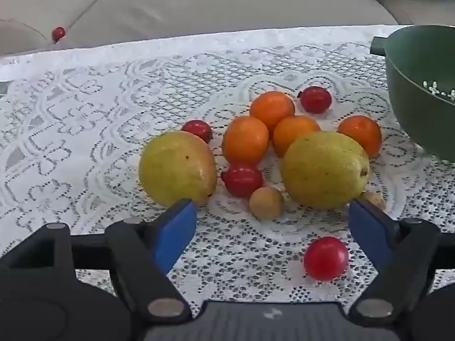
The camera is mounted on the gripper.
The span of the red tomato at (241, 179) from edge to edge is 2.9 cm.
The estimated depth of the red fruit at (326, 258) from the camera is 22.5 cm.
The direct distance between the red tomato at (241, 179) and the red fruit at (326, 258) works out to 9.7 cm.
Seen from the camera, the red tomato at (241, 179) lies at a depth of 28.5 cm.
